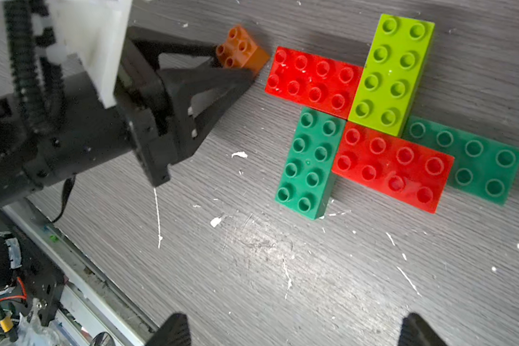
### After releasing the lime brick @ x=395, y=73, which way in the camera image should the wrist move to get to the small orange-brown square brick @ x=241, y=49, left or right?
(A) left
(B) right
(A) left

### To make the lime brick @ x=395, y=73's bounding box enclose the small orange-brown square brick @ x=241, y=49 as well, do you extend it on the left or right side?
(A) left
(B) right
(A) left

